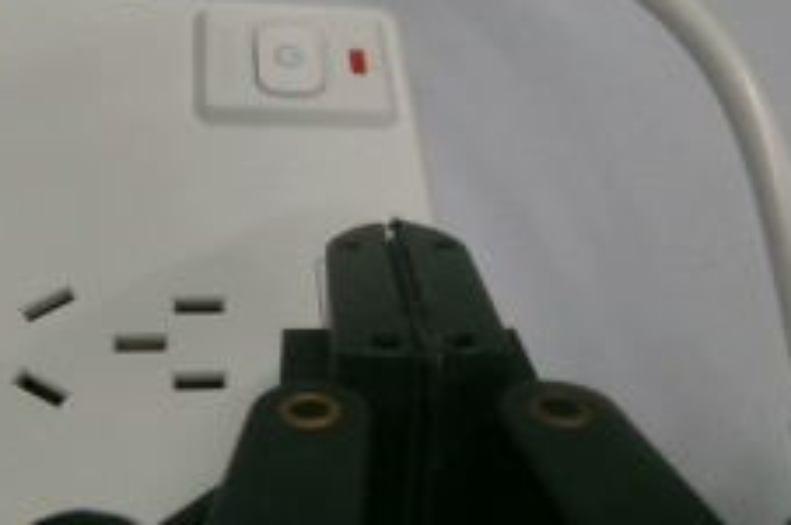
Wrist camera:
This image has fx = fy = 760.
The segment joining the switch located at (x=288, y=43) and the white power strip located at (x=183, y=138) has a length of 0.03m.
